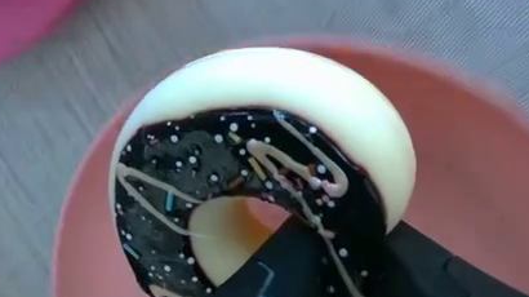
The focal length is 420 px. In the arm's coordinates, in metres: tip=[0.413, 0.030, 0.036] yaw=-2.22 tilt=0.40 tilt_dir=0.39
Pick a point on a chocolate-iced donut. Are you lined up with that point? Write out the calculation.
Chocolate-iced donut: pixel (265, 187)
Spot straight below the gripper: (349, 228)
Error right in the image ≈ -0.010 m
Error up in the image ≈ 0.016 m
Image right, in the arm's axes = (cos(yaw), sin(yaw)) = (cos(-2.22), sin(-2.22)) = (-0.605, -0.797)
Image up, in the arm's axes = (-sin(yaw), cos(yaw)) = (0.797, -0.605)
Move = error right × image right + error up × image up = -0.010 × (-0.605, -0.797) + 0.016 × (0.797, -0.605) = (0.019, -0.002) m
Target = tip + move = (0.413, 0.030) + (0.019, -0.002) = (0.432, 0.028) m
Distance to move = √(0.019² + (-0.002)²) = 0.019 m
Lined up (within 0.02 m)? 0.019 < 0.02, so yes
